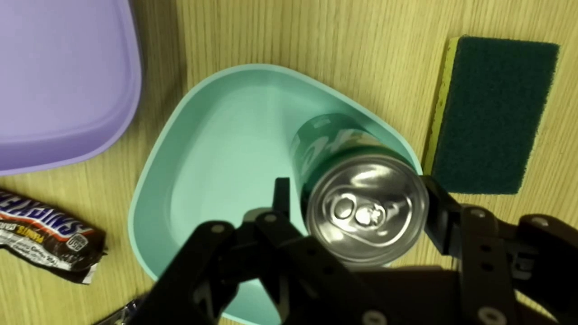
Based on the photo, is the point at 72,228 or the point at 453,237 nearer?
the point at 453,237

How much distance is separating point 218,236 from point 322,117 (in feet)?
0.440

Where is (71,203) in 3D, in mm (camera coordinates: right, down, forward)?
(-164, 31, 247)

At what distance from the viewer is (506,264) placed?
0.300 ft

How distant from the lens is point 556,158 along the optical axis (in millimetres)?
255

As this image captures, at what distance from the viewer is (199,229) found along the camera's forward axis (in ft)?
0.377

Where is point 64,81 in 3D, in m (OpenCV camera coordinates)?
(-0.150, -0.054, 0.219)

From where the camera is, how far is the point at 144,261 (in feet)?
0.776

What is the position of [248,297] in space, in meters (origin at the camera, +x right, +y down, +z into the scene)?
(-0.035, 0.110, 0.271)

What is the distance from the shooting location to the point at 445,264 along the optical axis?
0.942 feet

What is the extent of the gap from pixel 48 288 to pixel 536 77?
0.399 m

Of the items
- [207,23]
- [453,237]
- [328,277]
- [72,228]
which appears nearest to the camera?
[328,277]

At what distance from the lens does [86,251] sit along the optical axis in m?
0.236

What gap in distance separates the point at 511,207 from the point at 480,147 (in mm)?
67

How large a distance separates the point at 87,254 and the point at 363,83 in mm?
231

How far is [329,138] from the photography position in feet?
0.562

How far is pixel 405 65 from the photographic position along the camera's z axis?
0.749 feet

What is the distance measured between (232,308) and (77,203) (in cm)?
14.2

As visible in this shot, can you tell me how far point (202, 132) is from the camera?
236mm

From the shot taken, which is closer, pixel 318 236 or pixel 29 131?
pixel 318 236

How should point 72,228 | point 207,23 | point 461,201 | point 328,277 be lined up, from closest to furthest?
1. point 328,277
2. point 207,23
3. point 72,228
4. point 461,201

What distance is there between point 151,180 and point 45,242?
0.287ft
